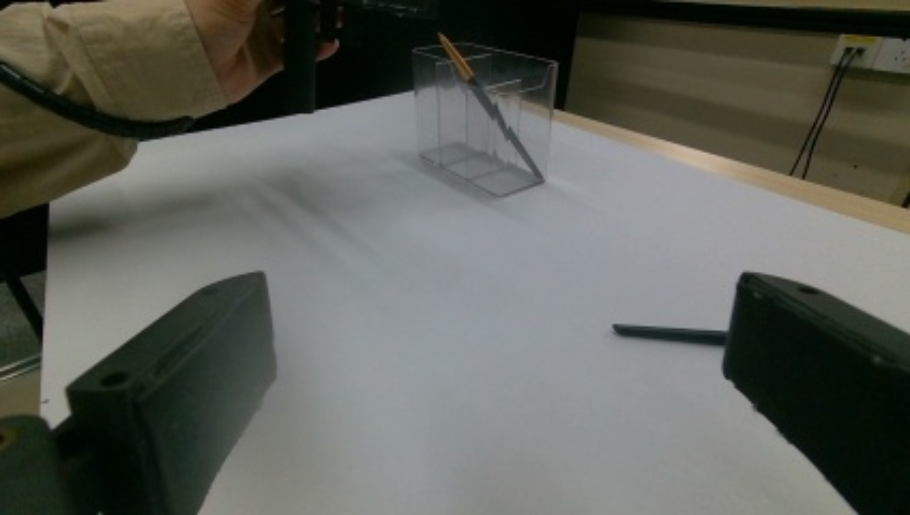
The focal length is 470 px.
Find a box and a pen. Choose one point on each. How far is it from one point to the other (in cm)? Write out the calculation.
Box: pixel (466, 142), depth: about 39.3 cm
Pen: pixel (462, 69), depth: about 35.9 cm
Offset across the image: about 4.8 cm
Depth offset = 39.3 - 35.9 = 3.4 cm
Distance = sqrt(offset across the image^2 + depth offset^2) = sqrt(4.8^2 + 3.4^2) = 5.9 cm
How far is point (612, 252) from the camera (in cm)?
31.4
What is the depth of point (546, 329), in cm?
25.1
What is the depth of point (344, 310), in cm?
27.0
